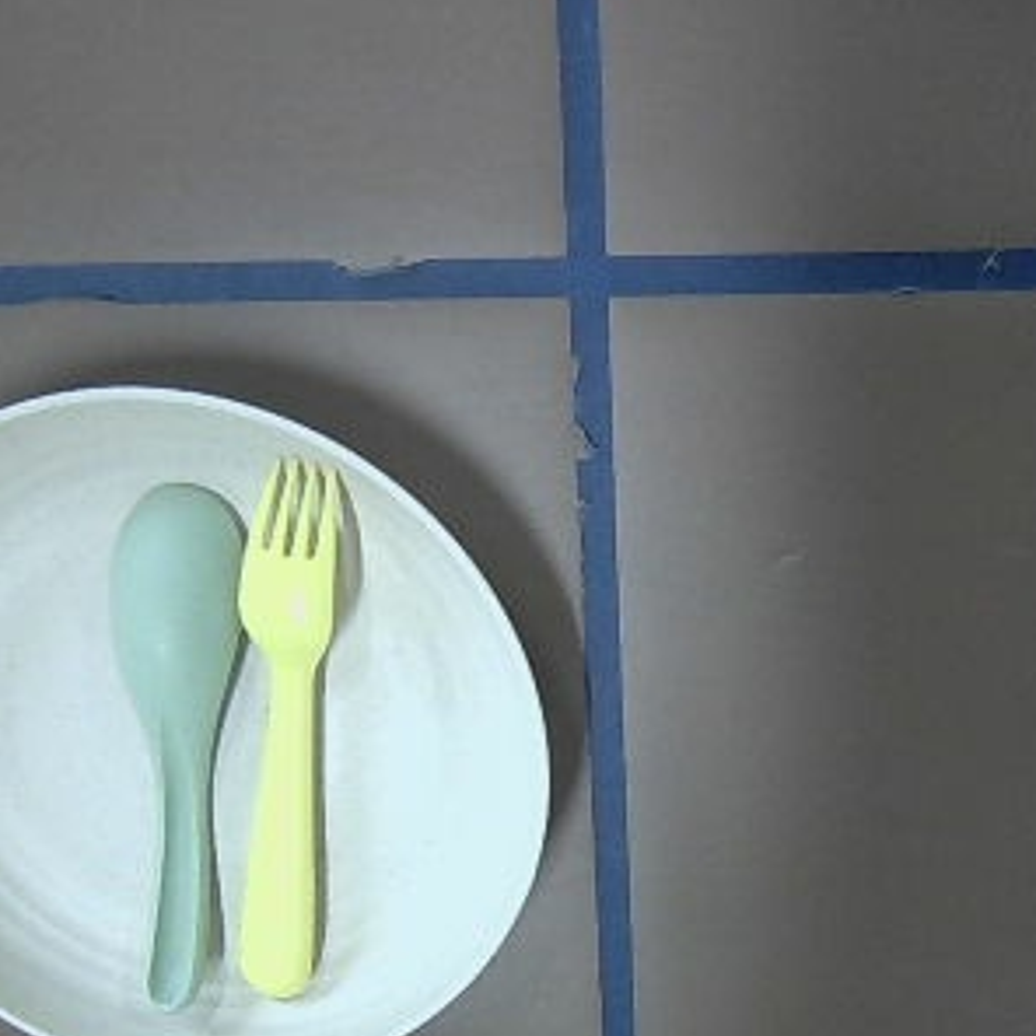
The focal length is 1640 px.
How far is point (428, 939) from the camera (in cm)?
46.5
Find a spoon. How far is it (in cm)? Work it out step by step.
Pixel: (180, 551)
Opposite edges: (176, 484), (176, 1006)
Apparent span = 1006 - 484 = 522 px
True span: about 14.7 cm
Distance = focal length * true span / apparent span = 1640 * 14.7 / 522 = 46.2 cm
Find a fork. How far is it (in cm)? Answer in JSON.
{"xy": [288, 579], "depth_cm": 42.3}
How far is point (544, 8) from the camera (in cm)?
38.7
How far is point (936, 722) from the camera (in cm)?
45.0
